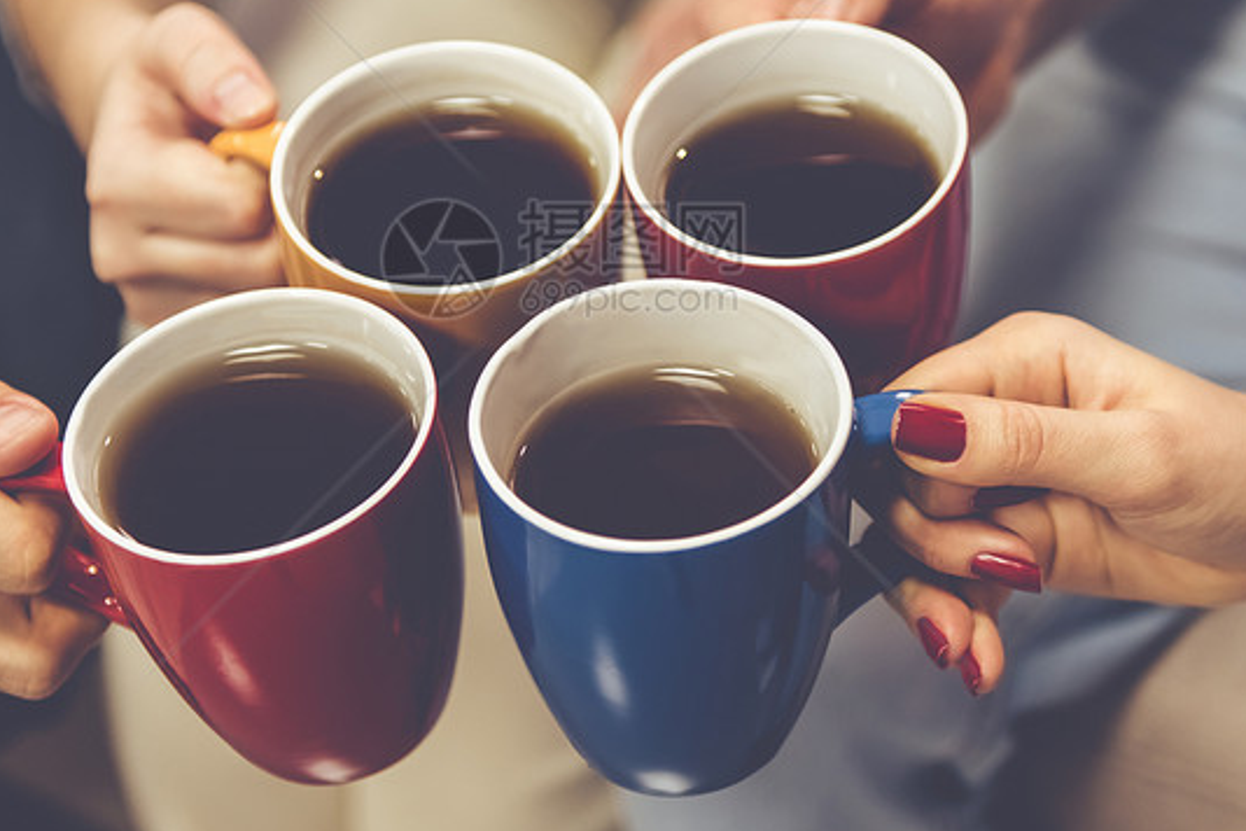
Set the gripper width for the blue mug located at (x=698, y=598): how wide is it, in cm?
9.4cm
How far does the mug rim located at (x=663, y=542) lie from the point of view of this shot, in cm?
47.0cm
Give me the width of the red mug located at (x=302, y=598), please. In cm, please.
8.6cm
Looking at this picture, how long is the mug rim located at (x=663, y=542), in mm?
85mm
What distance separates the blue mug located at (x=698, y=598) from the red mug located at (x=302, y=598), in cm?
9.0cm
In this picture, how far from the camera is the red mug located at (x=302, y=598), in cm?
48.6cm
